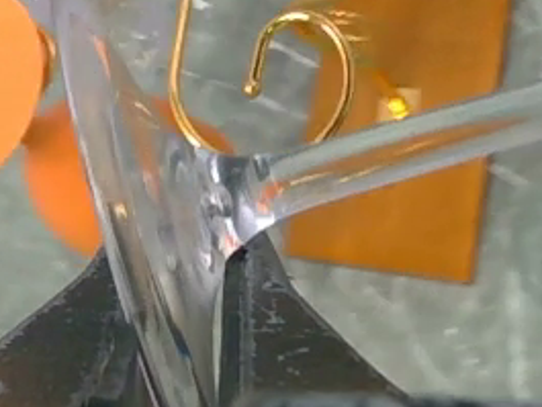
please estimate depth for pixel (528, 311)
A) 53.6 cm
B) 23.9 cm
C) 35.8 cm
D) 80.1 cm
Answer: A
How far into the scene is pixel (500, 379), counting from the camera?
A) 31.2 cm
B) 53.3 cm
Answer: B
For the log: distance between pixel (448, 187) and pixel (500, 379)?
A) 25.4 cm
B) 11.7 cm
C) 120.8 cm
D) 55.4 cm
Answer: B
Which is farther from the spot the photo was taken from, pixel (17, 189) or pixel (448, 187)?
A) pixel (448, 187)
B) pixel (17, 189)
Answer: B
Estimate how far pixel (528, 311) lies from pixel (318, 260) in the physical scene.
A) 2.1 cm
B) 3.8 cm
C) 13.1 cm
D) 7.1 cm
Answer: C
